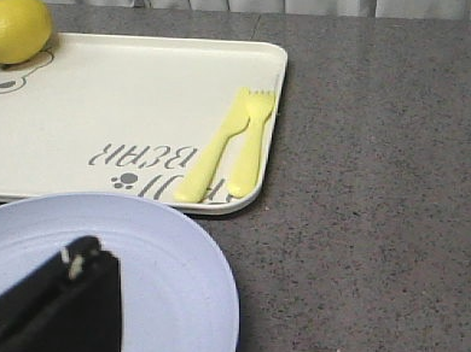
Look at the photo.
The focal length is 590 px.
Is it a move to the right to line the TCP up with the plate at (179, 288)? Return a boolean.
false
Compute the up-down displacement of the plate at (179, 288) from the gripper's pointing axis in the gripper's frame. Give it in cm. No need to be exact. Positive means down.
+16
If the gripper moves 50 centimeters in the direction it points, is it still short of the plate at (179, 288), or not? Return a boolean.
false
